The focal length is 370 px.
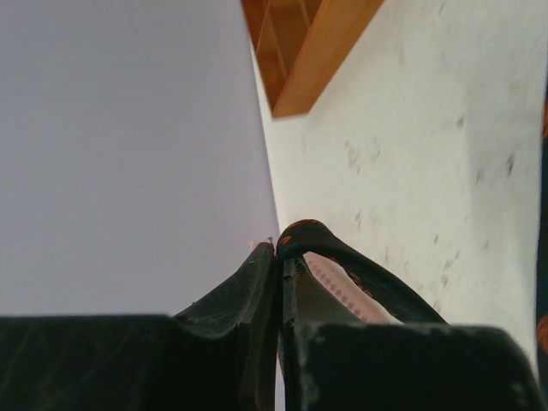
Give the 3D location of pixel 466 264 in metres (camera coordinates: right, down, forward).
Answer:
(0.136, 0.041, 0.253)

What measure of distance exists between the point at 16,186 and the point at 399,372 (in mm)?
718

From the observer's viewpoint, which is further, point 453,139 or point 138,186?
point 138,186

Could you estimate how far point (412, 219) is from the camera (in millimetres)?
305

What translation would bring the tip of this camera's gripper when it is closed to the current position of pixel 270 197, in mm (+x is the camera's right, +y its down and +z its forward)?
(-9, -35, 593)

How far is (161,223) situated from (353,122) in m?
0.45

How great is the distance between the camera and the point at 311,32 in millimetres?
302

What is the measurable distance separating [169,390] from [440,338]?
2.7 cm

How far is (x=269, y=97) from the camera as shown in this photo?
0.47 meters

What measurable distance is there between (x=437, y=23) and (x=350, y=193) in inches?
8.01

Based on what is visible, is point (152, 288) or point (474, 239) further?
point (152, 288)

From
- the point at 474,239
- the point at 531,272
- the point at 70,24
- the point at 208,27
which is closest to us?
the point at 531,272

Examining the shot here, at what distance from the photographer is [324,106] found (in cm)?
42.1

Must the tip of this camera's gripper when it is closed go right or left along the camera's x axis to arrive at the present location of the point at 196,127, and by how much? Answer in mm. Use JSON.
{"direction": "left", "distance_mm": 141}

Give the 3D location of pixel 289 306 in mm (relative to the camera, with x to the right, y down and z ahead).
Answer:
(4, 23, 85)

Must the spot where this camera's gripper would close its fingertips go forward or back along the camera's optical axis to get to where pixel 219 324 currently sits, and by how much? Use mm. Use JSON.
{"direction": "back", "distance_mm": 77}

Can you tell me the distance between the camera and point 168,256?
0.70 m

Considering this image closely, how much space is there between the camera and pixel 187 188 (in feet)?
2.27

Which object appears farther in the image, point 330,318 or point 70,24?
point 70,24

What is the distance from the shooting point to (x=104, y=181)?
0.65 metres

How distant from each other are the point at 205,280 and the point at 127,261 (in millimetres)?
150

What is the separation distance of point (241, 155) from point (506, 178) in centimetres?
54.6

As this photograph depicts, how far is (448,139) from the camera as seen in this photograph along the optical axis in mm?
244

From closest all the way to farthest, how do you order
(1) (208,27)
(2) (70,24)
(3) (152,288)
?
(2) (70,24) → (1) (208,27) → (3) (152,288)

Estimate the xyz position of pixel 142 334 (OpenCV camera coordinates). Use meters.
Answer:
(-0.012, 0.012, 0.034)

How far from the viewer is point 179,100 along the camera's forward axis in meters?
0.66

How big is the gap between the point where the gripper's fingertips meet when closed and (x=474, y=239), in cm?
16.0
